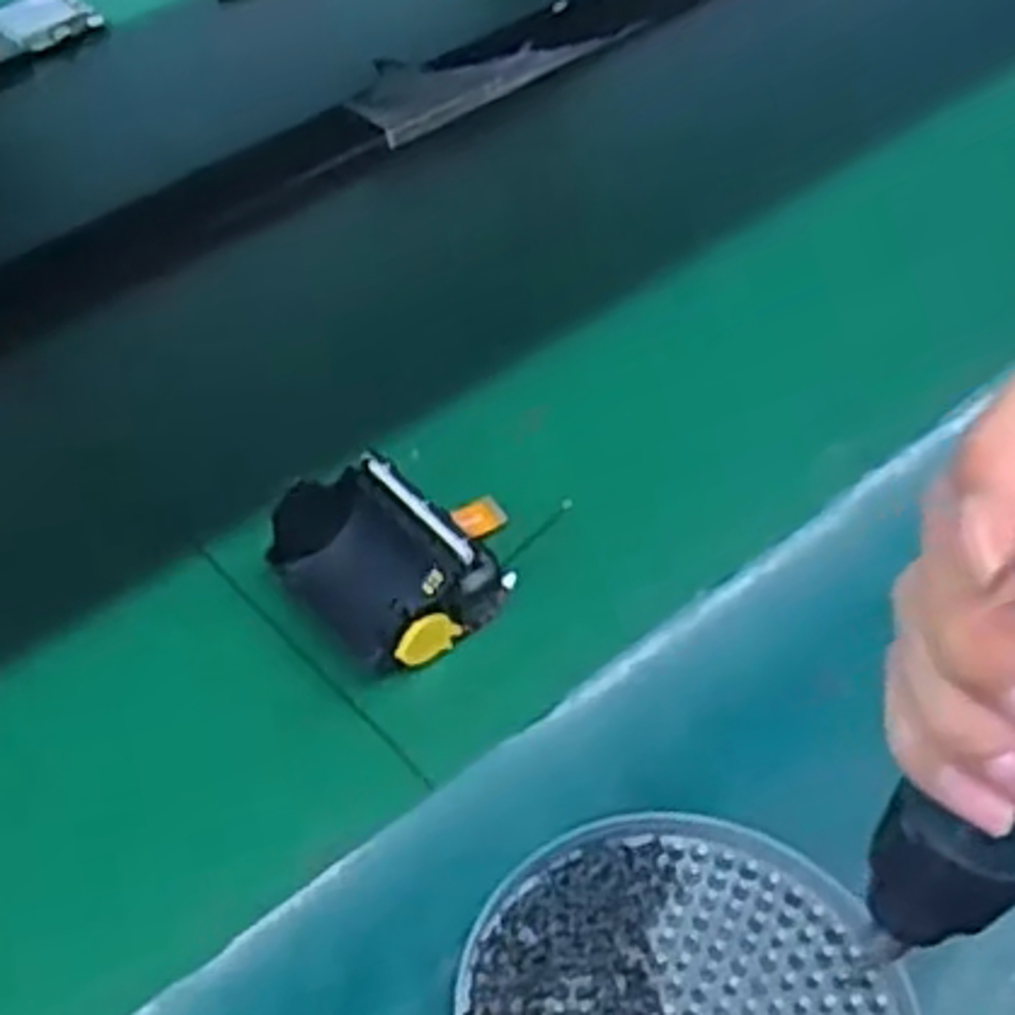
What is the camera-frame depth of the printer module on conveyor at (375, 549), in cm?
47.6
